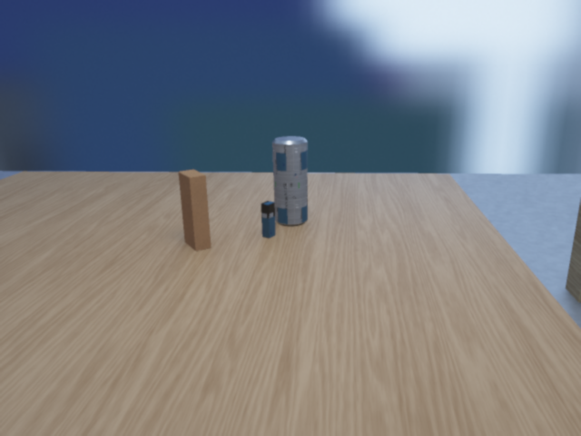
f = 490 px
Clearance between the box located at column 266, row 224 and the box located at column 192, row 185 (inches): 3.2
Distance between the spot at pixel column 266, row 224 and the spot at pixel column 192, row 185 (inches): 5.0
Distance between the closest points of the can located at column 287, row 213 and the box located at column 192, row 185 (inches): 5.0
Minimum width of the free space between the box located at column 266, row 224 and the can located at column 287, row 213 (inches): 1.5
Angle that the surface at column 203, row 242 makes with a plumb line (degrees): 0
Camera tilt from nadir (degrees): 72
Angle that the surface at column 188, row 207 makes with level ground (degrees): 90
